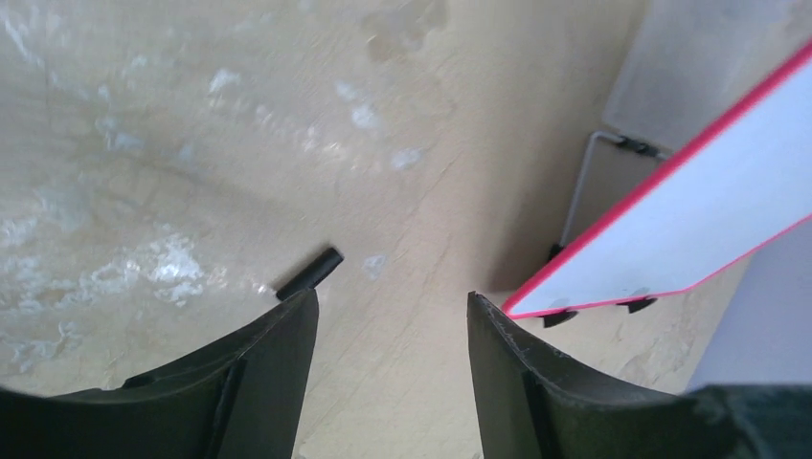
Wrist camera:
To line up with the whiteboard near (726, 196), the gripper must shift right.
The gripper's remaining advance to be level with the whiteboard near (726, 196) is 0.120 m.
